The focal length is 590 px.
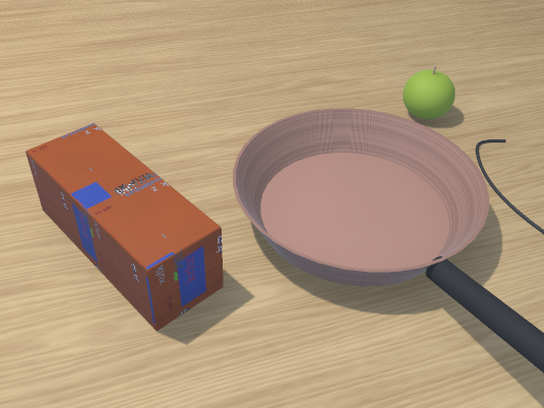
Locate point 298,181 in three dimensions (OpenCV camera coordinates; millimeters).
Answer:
(28, -23, 618)

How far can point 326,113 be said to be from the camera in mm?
647

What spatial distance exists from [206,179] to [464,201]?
260 millimetres

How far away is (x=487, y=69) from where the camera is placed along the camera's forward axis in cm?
82.0

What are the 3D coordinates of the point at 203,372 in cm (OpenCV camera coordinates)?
(-5.1, 12.7, 45.2)

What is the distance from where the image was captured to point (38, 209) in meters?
0.581

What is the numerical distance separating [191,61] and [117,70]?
0.100 metres

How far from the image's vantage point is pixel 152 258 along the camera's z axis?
0.439m

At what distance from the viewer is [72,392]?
43.7 cm

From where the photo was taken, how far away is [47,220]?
0.570 m

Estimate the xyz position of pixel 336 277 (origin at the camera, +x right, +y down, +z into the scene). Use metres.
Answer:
(0.054, 0.062, 0.505)

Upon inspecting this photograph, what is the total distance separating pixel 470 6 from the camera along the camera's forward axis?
981 mm

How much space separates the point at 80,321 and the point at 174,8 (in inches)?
23.92

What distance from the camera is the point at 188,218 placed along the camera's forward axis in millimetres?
472

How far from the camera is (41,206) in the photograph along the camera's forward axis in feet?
1.918
